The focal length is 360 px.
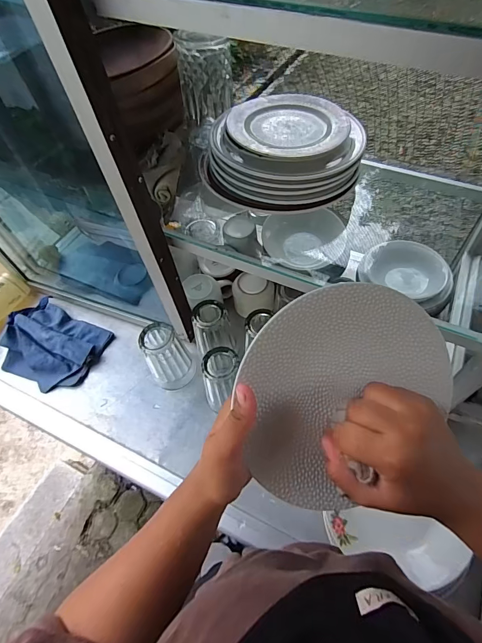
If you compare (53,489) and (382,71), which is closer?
(382,71)

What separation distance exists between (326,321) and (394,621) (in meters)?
0.198

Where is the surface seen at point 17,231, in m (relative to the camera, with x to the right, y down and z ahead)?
(-0.451, -0.188, 0.759)

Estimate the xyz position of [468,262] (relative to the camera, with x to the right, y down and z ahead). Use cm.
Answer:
(41.1, -10.7, 61.6)

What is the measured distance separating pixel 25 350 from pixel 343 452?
24.75 inches

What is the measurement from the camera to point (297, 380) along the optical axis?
1.053 feet

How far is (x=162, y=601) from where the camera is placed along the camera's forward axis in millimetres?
330

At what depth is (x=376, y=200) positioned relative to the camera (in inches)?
28.83

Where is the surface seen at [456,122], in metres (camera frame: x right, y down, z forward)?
(0.356, -0.328, 0.541)

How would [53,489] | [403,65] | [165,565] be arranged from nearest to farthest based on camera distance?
[165,565] < [403,65] < [53,489]

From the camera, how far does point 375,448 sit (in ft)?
0.885

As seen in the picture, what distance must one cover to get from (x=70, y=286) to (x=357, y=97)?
0.670 metres

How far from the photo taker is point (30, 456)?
1775mm

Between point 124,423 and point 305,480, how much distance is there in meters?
0.405

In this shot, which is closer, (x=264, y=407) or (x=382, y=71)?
(x=264, y=407)

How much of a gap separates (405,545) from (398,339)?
324mm

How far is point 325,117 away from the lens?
493 millimetres

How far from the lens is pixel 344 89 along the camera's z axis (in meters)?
0.568

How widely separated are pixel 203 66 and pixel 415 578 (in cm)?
74.7

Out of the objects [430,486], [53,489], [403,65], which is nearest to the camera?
[430,486]

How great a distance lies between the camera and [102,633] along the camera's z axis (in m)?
0.324

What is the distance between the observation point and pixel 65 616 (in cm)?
34.0
